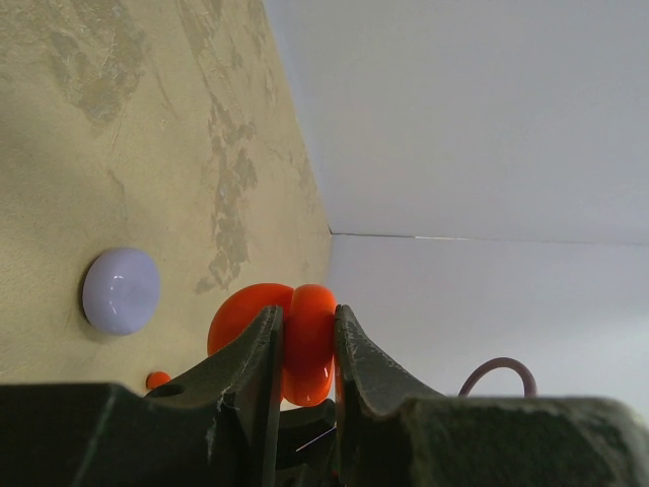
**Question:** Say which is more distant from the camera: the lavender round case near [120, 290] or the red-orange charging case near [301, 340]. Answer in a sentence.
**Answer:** That's the lavender round case.

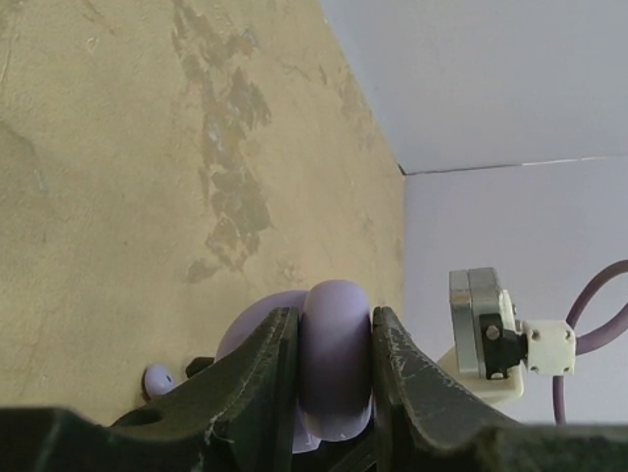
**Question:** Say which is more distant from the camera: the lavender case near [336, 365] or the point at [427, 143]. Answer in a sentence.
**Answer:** That's the point at [427, 143].

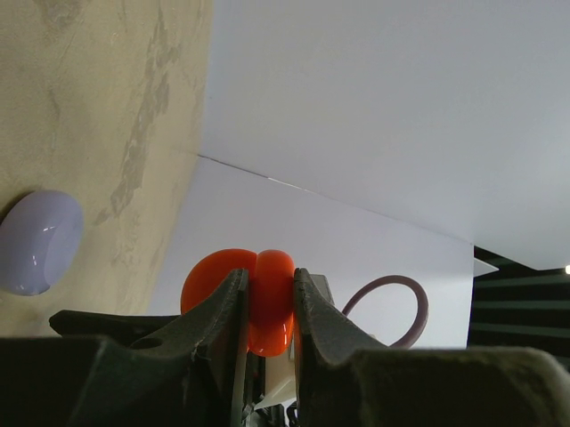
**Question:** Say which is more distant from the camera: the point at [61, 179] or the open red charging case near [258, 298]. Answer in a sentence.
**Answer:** That's the point at [61, 179].

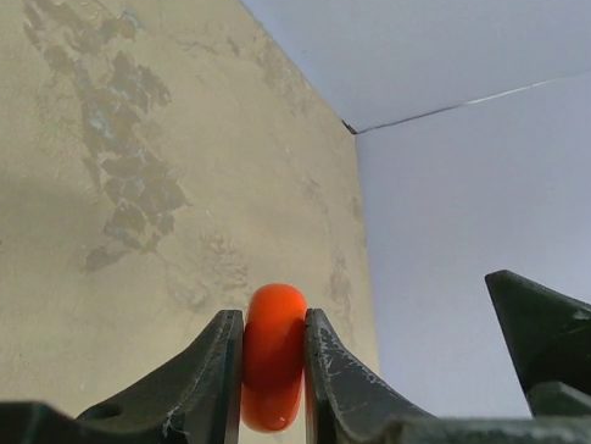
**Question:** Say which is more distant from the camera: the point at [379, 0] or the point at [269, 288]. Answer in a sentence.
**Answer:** That's the point at [379, 0].

